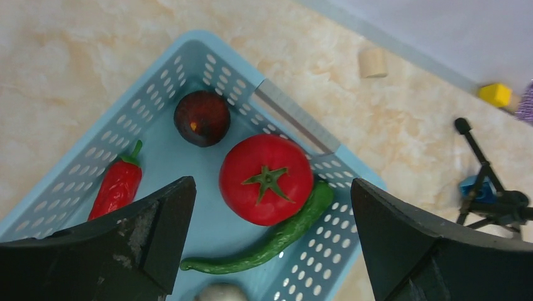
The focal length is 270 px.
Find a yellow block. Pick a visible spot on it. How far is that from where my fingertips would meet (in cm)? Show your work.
Where the fingertips would meet: at (270, 185), depth ≈ 14.9 cm
Yellow block: at (494, 93), depth ≈ 38.5 cm
Forward = object depth − fingertip depth = 38.5 − 14.9 = 23.6 cm
Right of the fingertips ≈ 32.2 cm
Down from the fingertips ≈ -10.1 cm
Total distance = √(forward² + right² + down²) = √(23.6² + 32.2² + (-10.1)²) = 41.2 cm
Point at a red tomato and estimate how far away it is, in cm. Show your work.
Location: (265, 165)
Edge pixels: (224, 199), (306, 159)
Apparent span = √((306 − 224)² + (199 − 159)²) = 91 px
Real span ≈ 7.7 cm
Depth = focal length × real span ÷ apparent span = 270 × 7.7 ÷ 91 = 22.8 cm
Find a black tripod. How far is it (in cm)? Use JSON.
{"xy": [508, 213], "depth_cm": 28.9}
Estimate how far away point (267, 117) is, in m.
0.241
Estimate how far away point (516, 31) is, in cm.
30.7
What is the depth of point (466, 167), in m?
0.365
